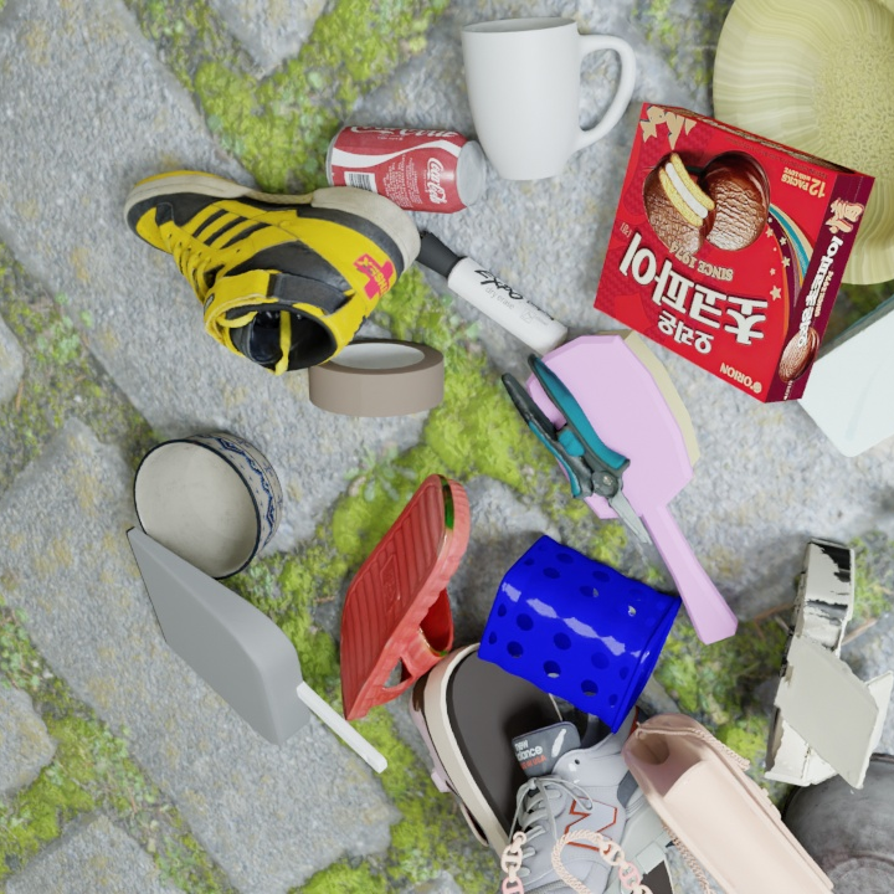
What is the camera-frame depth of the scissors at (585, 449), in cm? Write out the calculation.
Opposite edges: (508, 373), (651, 543)
Real size parallel to the image plane ≈ 14.6 cm
Size in the image = √((651 - 508)² + (543 - 373)²) = 222 px
Focal length ≈ 1140 px
Depth = focal length · real size / size in the image = 1140 · 14.6 / 222 = 75.0 cm
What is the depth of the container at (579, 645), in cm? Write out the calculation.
Opposite edges: (495, 595), (654, 669)
Real size parallel to the image plane ≈ 12.5 cm
Size in the image = √((654 - 495)² + (669 - 595)²) = 175 px
Depth = focal length · real size / size in the image = 1140 · 12.5 / 175 = 81.4 cm
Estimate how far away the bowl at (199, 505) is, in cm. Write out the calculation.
Opposite edges: (134, 505), (283, 505)
Real size parallel to the image plane ≈ 11.8 cm
Size in the image = 283 - 134 = 149 px
Depth = focal length · real size / size in the image = 1140 · 11.8 / 149 = 90.3 cm
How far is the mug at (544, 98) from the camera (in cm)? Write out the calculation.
Opposite edges: (465, 80), (635, 80)
Real size parallel to the image plane ≈ 10.7 cm
Size in the image = 635 - 465 = 170 px
Depth = focal length · real size / size in the image = 1140 · 10.7 / 170 = 71.8 cm
